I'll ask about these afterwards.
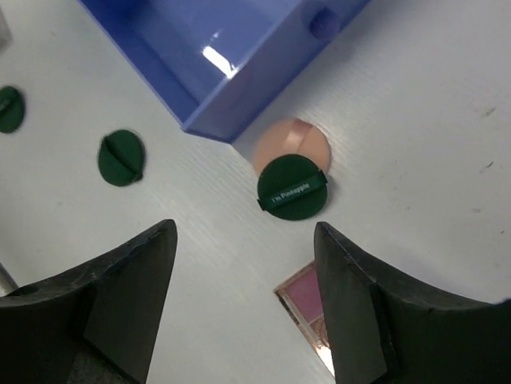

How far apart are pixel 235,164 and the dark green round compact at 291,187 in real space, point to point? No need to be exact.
roughly 6 centimeters
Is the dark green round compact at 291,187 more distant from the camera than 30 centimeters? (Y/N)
N
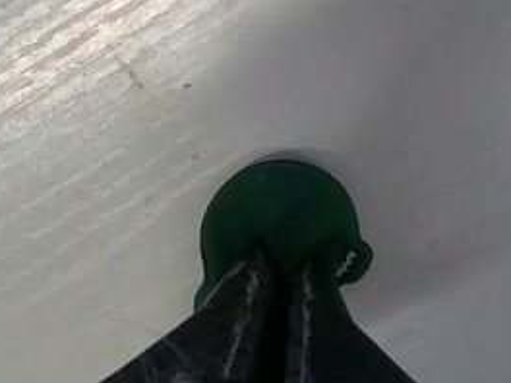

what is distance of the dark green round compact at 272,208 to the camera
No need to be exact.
roughly 14 centimeters
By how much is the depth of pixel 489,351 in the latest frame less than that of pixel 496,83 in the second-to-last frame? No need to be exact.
7 centimeters
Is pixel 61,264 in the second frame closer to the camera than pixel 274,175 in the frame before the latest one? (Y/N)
Y
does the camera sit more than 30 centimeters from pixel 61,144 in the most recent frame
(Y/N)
N
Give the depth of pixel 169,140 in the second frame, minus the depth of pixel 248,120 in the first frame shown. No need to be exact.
-13 centimeters
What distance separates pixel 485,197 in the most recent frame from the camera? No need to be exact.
roughly 15 centimeters
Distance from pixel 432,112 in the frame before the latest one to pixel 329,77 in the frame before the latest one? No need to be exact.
roughly 8 centimeters
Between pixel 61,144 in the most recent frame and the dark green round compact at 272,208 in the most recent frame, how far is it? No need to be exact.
roughly 4 centimeters
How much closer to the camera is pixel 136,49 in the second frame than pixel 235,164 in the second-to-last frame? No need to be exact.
15 centimeters
